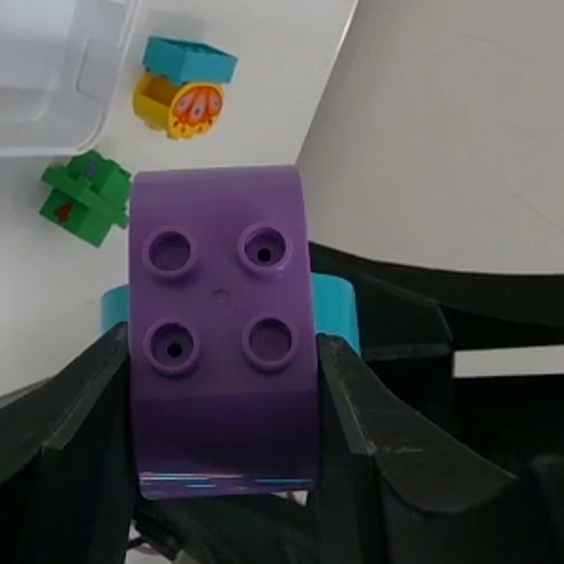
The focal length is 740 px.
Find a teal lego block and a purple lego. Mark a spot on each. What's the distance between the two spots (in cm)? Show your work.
Teal lego block: pixel (181, 61), depth ≈ 46.7 cm
Purple lego: pixel (222, 333), depth ≈ 12.7 cm
Difference in the image plane ≈ 14.5 cm
Depth difference = 46.7 − 12.7 = 34.0 cm
Total distance = √(difference in the image plane² + depth difference²) = √(14.5² + 34.0²) = 37.0 cm
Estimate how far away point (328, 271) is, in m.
0.20
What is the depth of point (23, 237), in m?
0.46
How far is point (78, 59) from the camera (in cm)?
40.8
